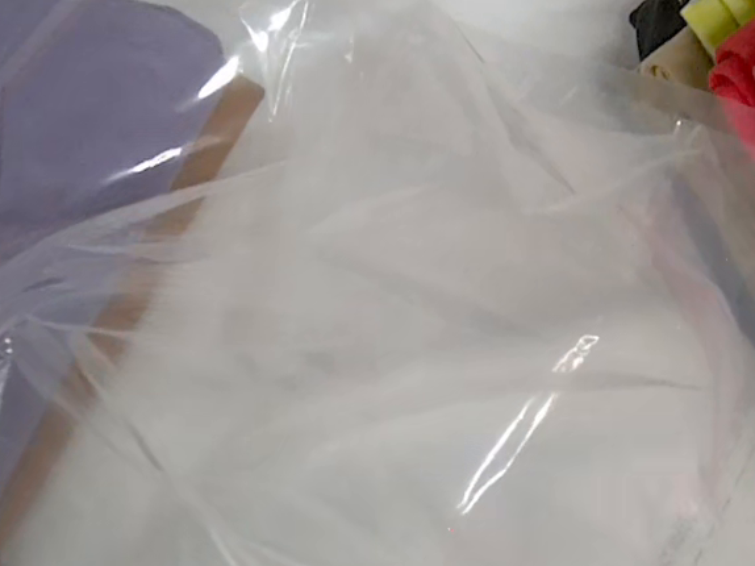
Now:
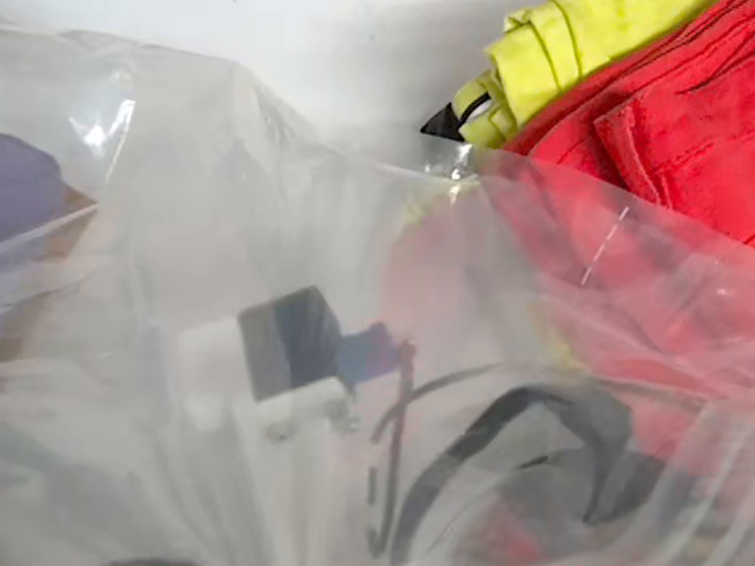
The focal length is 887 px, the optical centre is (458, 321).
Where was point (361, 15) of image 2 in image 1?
out of view
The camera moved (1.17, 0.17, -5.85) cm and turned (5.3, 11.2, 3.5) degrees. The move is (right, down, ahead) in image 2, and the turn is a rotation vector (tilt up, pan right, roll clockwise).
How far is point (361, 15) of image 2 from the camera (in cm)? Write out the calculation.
Same point in image 1: out of view, so can't triangulate
Estimated depth ~ 58.3 cm
